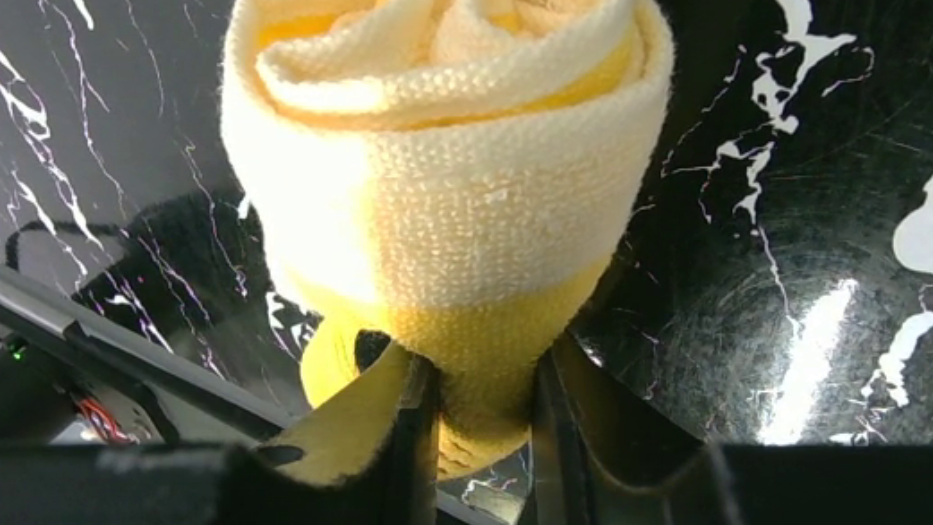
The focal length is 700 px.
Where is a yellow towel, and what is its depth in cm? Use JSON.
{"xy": [446, 94], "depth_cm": 8.0}
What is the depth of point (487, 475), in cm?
24.6
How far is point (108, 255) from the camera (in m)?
0.298
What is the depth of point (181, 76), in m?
0.190
